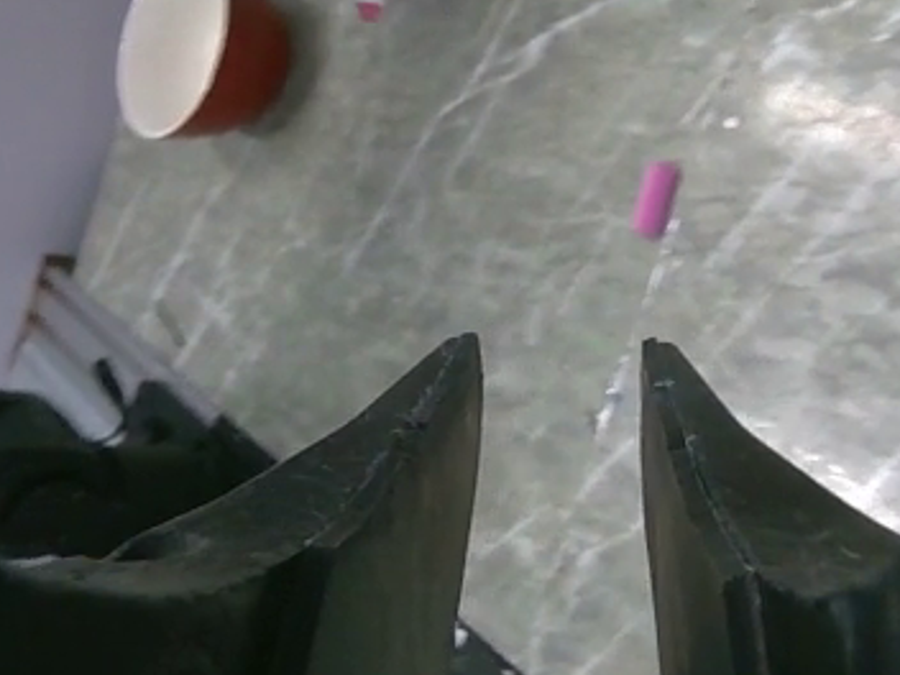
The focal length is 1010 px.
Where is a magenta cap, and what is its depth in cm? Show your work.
Position in the image: (655, 198)
Endpoints: (646, 239), (665, 162)
Size in pixels = √((665 − 646)² + (239 − 162)²) = 79 px
True size ≈ 3.3 cm
Distance = focal length × true size ÷ size in pixels = 1010 × 3.3 ÷ 79 = 42.2 cm
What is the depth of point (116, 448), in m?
0.543
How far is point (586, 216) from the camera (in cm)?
45.3
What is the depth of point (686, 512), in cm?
8.6
